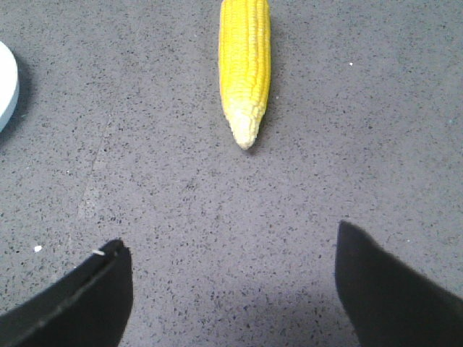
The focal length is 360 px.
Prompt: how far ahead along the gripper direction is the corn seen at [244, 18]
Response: 25.9 cm

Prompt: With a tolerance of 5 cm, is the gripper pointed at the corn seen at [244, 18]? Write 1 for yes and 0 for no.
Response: 0

